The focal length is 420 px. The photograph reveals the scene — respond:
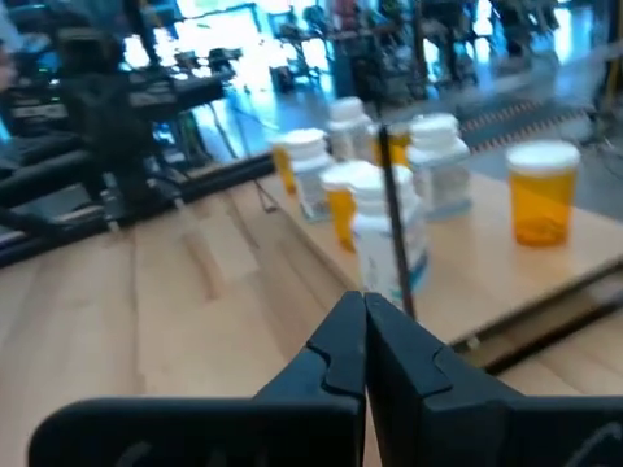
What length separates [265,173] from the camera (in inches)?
30.01

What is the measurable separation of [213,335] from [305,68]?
4.019m

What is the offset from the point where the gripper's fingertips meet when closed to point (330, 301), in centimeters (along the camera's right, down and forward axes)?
(0.3, 4.2, 27.4)

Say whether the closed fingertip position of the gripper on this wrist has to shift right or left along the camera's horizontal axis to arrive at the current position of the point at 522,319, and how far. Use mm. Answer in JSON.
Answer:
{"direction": "right", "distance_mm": 120}

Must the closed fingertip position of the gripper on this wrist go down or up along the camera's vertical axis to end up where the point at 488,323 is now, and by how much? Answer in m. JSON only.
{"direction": "down", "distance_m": 0.035}

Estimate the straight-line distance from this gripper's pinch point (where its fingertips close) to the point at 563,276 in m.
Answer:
0.221

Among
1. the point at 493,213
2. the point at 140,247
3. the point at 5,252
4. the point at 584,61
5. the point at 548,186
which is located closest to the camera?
the point at 548,186

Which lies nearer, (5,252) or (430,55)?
(5,252)

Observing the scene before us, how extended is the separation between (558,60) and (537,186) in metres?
4.689

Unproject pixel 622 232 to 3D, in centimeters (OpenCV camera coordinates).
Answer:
(22.7, -0.1, 29.6)

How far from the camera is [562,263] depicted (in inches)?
11.05

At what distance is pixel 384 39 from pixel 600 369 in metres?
4.229

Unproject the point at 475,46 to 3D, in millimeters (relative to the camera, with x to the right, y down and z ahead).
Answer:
(1640, -1869, 4125)

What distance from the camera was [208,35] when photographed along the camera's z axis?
3774 mm

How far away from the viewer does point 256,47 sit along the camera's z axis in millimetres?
3915

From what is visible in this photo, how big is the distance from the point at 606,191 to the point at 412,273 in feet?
7.512

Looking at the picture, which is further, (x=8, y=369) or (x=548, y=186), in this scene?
(x=8, y=369)

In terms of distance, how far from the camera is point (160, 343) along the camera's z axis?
38.7 centimetres

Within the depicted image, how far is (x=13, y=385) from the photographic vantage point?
0.381m

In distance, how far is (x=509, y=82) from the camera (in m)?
3.908

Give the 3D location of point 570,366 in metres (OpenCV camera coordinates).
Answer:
(0.167, 0.085, 0.261)

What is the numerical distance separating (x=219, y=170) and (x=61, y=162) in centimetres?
43.6

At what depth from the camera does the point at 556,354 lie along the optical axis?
0.271 m

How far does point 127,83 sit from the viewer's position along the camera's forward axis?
530 millimetres

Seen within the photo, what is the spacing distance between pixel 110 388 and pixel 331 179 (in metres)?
0.249

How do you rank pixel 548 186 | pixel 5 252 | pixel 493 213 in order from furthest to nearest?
pixel 5 252 > pixel 493 213 > pixel 548 186

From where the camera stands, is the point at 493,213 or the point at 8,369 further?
the point at 8,369
